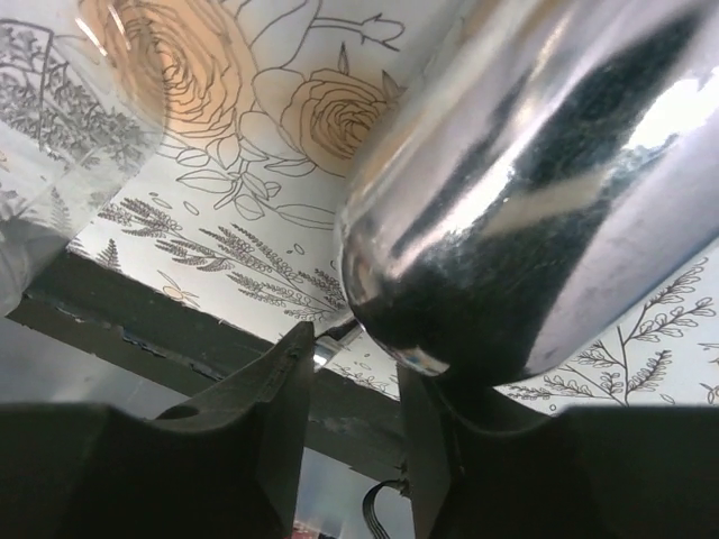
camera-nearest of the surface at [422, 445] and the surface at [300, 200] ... surface at [422, 445]
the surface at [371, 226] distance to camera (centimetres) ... 7.4
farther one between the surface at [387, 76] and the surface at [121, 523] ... surface at [387, 76]
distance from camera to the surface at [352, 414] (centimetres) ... 22.8
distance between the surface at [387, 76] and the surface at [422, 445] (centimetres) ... 7.7
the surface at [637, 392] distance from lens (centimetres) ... 14.0
